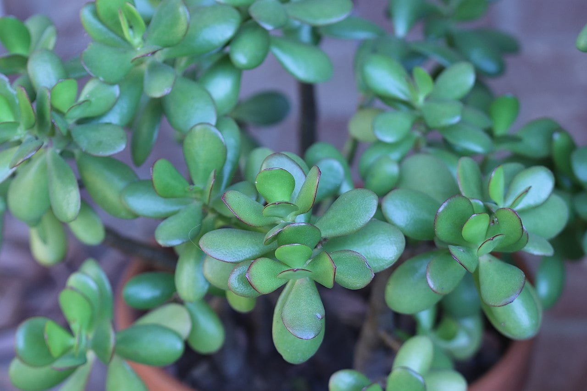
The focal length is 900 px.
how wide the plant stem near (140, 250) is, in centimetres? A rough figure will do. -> Something like 1 cm.
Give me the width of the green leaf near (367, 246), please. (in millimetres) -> My estimate is 25 mm.
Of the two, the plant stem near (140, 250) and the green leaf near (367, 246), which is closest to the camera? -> Closer: the green leaf
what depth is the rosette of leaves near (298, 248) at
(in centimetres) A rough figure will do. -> That's 40 cm.
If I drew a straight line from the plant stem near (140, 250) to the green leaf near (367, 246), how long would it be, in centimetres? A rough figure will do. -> Close to 20 cm.
